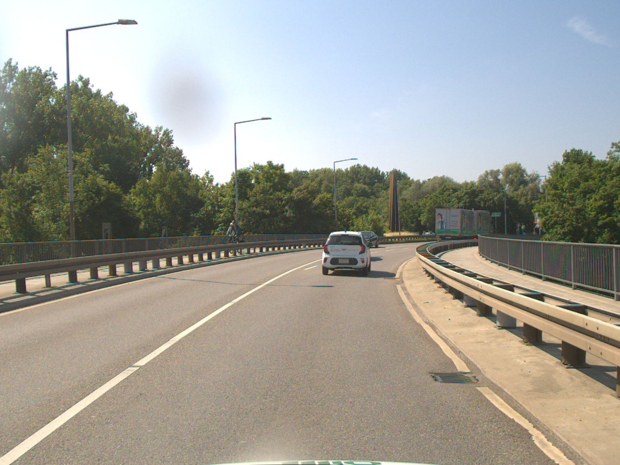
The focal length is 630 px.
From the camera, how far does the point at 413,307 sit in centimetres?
1251

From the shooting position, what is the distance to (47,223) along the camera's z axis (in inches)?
2644

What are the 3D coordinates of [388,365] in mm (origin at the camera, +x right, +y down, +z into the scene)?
(897, 1446, 7183)

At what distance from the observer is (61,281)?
16260 mm

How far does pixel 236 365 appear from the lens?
7.05 metres

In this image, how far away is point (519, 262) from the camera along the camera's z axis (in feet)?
64.9

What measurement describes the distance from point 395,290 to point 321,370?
9.29 m

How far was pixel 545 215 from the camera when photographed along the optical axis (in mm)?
76606

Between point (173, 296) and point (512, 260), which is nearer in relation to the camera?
point (173, 296)

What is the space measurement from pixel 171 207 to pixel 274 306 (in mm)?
65539

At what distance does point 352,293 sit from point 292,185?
56.1 meters

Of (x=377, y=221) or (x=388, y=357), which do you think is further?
(x=377, y=221)

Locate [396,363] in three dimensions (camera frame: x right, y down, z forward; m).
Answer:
(1.00, 1.45, 7.30)

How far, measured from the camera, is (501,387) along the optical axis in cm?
611

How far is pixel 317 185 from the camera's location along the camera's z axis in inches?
2801

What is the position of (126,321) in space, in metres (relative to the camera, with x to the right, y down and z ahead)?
(-3.02, 1.39, 10.22)

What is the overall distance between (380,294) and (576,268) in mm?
4407

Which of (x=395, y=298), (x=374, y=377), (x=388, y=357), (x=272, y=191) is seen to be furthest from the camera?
(x=272, y=191)

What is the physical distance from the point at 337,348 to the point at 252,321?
282cm

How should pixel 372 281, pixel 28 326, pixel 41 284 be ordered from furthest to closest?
pixel 372 281
pixel 41 284
pixel 28 326

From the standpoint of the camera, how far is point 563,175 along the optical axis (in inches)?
3130

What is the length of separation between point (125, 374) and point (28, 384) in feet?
3.03

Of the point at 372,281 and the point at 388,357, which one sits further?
the point at 372,281
